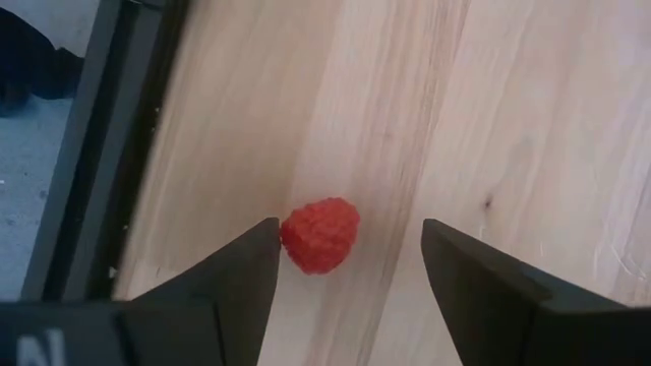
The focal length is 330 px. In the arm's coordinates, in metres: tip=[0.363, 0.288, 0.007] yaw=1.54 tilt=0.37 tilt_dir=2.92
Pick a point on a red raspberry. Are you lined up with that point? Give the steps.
Red raspberry: at (320, 234)
Spot straight below the gripper: (356, 235)
Offset right in the picture: about -0.012 m
Offset up in the picture: about 0.001 m
Picture right, in the arm's axes = (cos(yaw), sin(yaw)) = (cos(1.54), sin(1.54)) = (0.031, 1.000)
Picture up, in the arm's axes = (-sin(yaw), cos(yaw)) = (-1.000, 0.031)
Move = offset right * picture right + offset up * picture up = -0.012 * (0.031, 1.000) + 0.001 * (-1.000, 0.031) = (-0.001, -0.012) m
Goal = tip + move = (0.363, 0.288) + (-0.001, -0.012) = (0.362, 0.276) m
Length of the move = sqrt((-0.001)^2 + (-0.012)^2) = 0.012 m
Lined up (within 0.02 m)? 0.012 < 0.02, so yes
